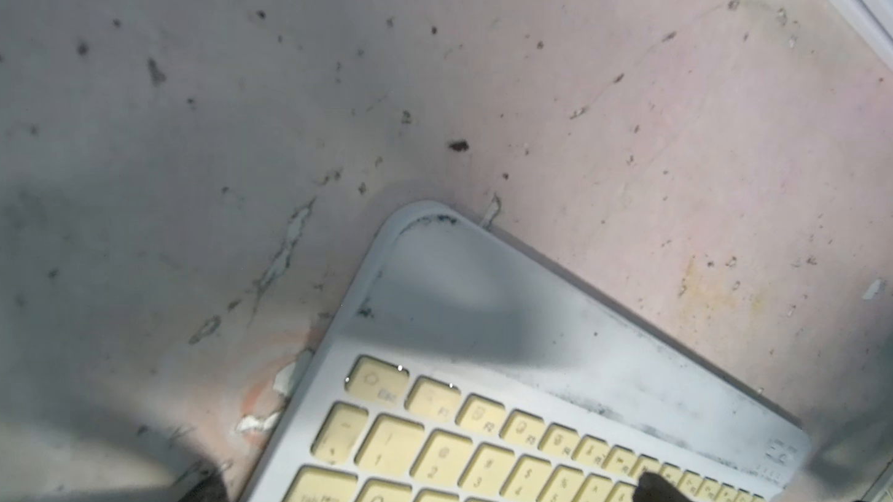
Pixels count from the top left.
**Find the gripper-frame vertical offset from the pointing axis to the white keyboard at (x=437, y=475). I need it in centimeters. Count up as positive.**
-2

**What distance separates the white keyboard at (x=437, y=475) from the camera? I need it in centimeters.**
12

